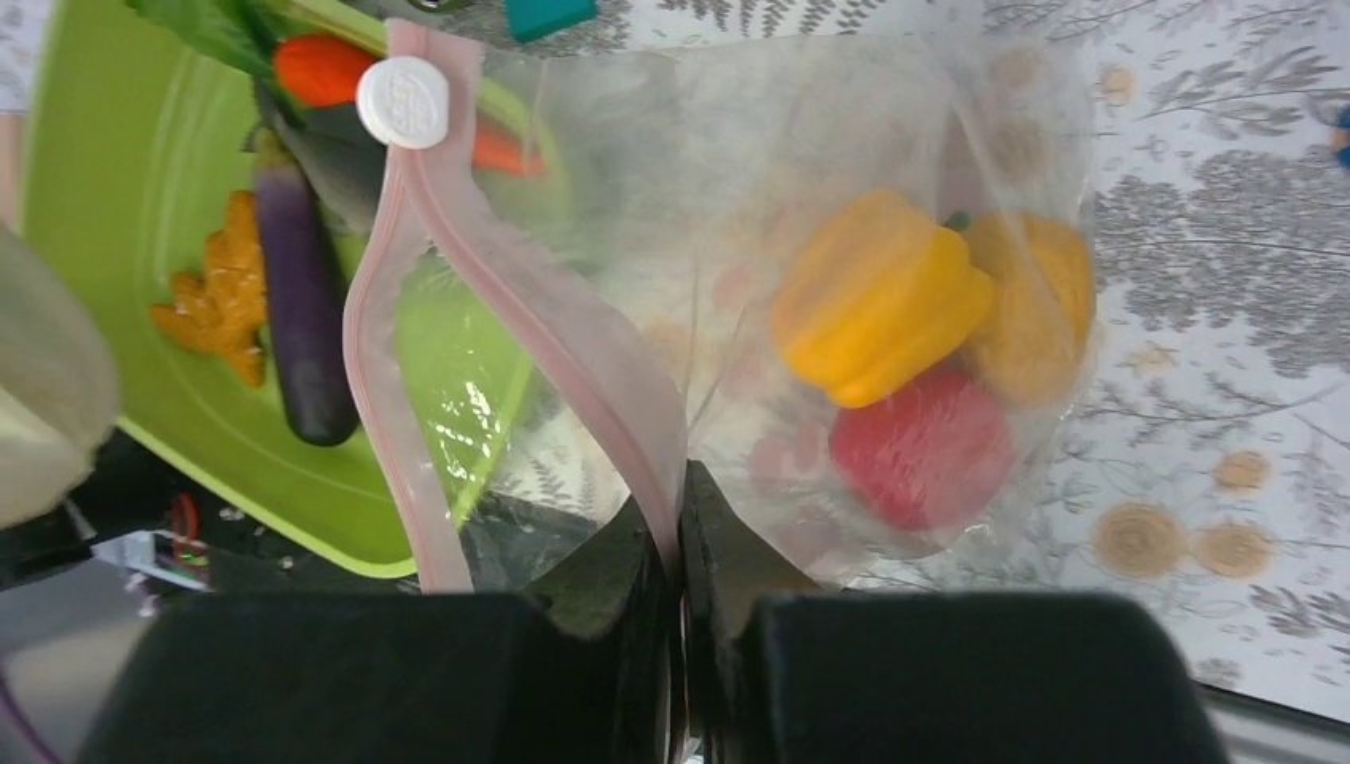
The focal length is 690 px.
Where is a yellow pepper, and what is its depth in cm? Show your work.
Location: (1024, 350)
Edge pixels: (1027, 405), (1029, 215)
Apparent span = √((1029 − 1027)² + (405 − 215)²) = 190 px
Real span ≈ 9.2 cm
Distance = focal length × real span ÷ apparent span = 690 × 9.2 ÷ 190 = 33.4 cm
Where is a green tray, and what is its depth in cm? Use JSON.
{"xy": [142, 110], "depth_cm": 44.0}
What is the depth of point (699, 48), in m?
0.369
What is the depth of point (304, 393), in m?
0.423
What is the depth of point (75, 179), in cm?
43.2
